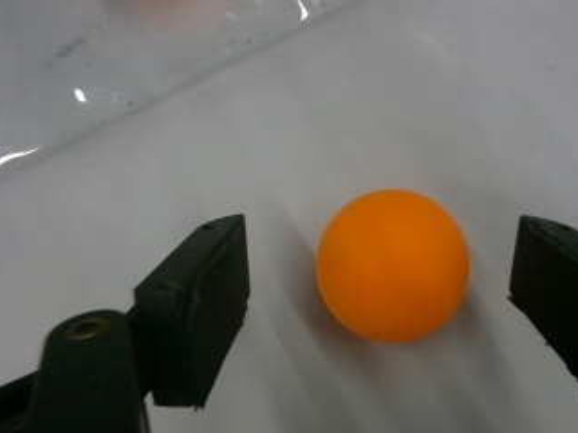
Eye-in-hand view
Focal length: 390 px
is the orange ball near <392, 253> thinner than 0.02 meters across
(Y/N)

N

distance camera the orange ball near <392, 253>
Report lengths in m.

0.088 meters

